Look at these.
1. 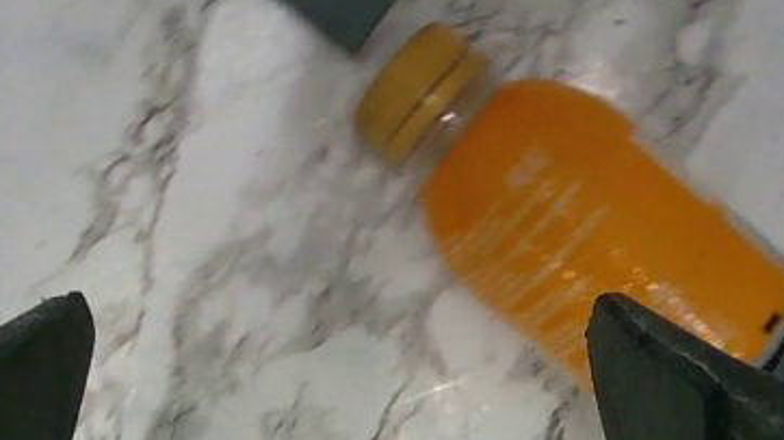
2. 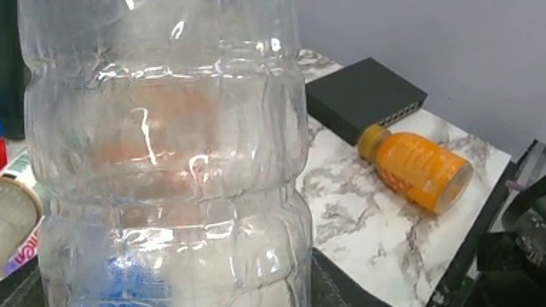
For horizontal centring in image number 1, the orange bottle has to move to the left.
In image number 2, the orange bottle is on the right.
